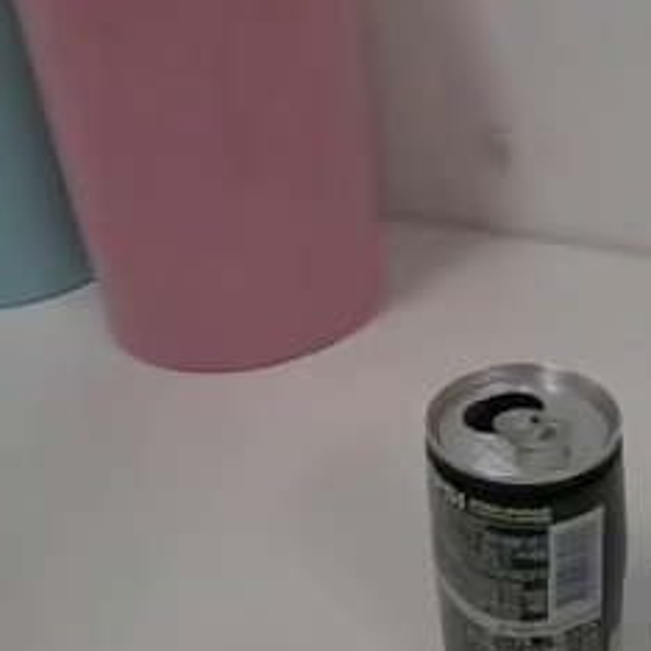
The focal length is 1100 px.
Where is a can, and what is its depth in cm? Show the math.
Location: (529, 549)
Endpoints: (431, 557), (628, 544)
Size in the image = sqrt((628 - 431)^2 + (557 - 544)^2) = 197 px
Physical size: about 5.4 cm
Distance = focal length * physical size / size in the image = 1100 * 5.4 / 197 = 30.2 cm
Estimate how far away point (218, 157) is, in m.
0.47
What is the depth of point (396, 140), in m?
0.61
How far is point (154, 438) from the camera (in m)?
0.49
